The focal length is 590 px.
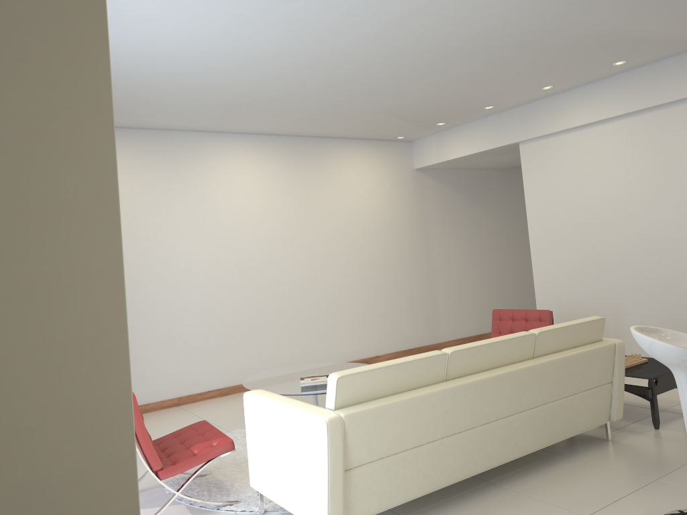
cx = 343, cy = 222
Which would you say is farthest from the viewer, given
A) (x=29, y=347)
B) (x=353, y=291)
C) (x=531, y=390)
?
(x=353, y=291)

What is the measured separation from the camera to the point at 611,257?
6.55m

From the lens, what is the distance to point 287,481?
3233 millimetres

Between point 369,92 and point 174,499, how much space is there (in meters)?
4.17

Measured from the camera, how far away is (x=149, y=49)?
4474 mm

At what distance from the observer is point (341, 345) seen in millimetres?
8034

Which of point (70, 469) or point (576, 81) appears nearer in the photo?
point (70, 469)

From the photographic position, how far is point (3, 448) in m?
0.84

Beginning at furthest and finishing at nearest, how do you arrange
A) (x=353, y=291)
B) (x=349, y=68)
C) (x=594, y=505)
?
(x=353, y=291), (x=349, y=68), (x=594, y=505)

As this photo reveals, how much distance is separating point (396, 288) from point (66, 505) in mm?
7888

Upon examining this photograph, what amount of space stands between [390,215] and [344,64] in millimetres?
3822

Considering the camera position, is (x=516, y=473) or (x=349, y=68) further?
(x=349, y=68)

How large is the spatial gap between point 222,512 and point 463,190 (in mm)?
6906

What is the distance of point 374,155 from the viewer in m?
8.67

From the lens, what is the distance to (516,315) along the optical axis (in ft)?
20.2

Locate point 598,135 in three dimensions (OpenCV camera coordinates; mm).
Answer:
(2846, -974, 6622)

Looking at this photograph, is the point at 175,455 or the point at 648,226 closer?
the point at 175,455

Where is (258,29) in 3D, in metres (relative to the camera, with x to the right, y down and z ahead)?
(-0.61, -1.39, 4.27)

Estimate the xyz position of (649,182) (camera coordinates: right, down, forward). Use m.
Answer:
(3.18, -0.42, 6.17)

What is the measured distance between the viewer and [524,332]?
152 inches

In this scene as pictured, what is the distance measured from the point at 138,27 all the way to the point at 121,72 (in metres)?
0.97

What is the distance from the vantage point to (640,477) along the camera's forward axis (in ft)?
12.0

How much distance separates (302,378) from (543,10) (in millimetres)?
3632
